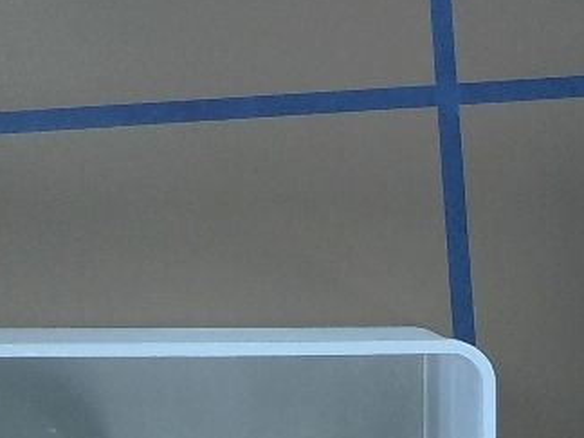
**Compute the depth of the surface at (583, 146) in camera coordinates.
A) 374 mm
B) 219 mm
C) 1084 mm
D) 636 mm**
A)

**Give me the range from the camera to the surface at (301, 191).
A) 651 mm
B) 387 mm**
B)

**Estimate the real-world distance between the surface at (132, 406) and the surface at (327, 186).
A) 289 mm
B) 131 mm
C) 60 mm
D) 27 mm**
B)

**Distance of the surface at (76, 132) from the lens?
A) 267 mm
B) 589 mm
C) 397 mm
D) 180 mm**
C)

